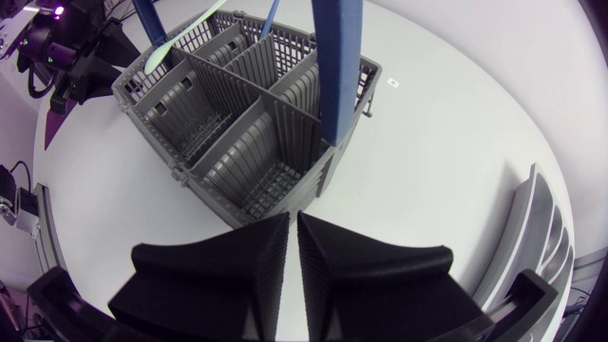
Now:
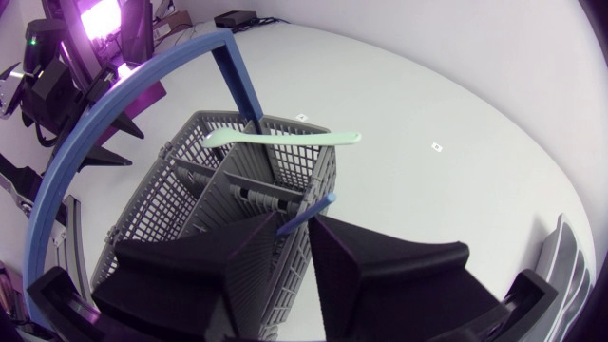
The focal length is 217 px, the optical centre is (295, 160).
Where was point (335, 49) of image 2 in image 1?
out of view
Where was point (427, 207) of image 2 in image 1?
[384, 144]
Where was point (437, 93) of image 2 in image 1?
[397, 33]
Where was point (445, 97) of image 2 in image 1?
[405, 37]
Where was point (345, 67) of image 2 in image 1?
[298, 10]
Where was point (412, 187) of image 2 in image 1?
[367, 123]
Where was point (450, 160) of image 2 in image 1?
[410, 97]
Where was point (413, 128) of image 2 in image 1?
hidden
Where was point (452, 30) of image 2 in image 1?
out of view
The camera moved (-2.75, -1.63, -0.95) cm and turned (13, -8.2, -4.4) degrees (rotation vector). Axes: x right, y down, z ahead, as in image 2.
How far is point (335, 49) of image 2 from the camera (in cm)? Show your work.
In image 1: out of view, so can't triangulate
Depth by eye ≈ 53.4 cm
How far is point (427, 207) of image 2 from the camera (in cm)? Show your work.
In image 1: (384, 144)
Lens distortion: too large to triangulate
Depth by eye ≈ 23.8 cm
